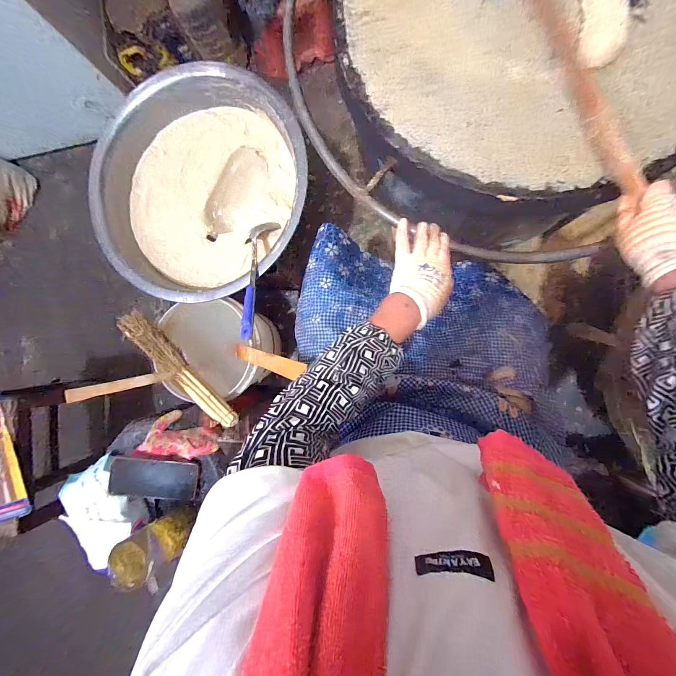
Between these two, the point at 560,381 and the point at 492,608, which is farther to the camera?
the point at 560,381

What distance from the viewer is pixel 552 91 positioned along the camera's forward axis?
428 mm

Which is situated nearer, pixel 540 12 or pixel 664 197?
pixel 664 197

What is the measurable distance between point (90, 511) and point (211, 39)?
1351 millimetres

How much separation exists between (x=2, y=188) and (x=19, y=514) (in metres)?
1.201

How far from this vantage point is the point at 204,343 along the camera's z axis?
734mm

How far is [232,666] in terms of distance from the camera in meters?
0.155

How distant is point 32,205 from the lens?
1.199 metres

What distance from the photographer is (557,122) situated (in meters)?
0.429

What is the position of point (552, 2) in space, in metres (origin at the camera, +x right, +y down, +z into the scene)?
(0.312, -0.490, 0.428)

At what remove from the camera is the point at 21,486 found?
2.391 feet

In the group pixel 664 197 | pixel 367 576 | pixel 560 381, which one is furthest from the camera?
pixel 560 381

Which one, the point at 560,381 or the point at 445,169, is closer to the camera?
the point at 445,169

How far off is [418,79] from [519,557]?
23.83 inches

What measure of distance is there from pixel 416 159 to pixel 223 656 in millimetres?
570

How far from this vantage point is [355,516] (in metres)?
0.194

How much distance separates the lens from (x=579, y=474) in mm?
825

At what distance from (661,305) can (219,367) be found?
2.590 ft

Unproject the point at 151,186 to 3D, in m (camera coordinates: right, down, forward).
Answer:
(-0.487, -0.396, 0.767)

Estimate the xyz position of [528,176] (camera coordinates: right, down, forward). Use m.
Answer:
(0.284, -0.241, 0.438)

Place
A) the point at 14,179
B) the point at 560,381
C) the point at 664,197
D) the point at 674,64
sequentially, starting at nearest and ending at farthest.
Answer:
the point at 664,197
the point at 674,64
the point at 560,381
the point at 14,179

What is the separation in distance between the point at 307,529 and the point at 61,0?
138.5cm

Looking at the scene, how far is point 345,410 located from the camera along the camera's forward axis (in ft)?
1.169
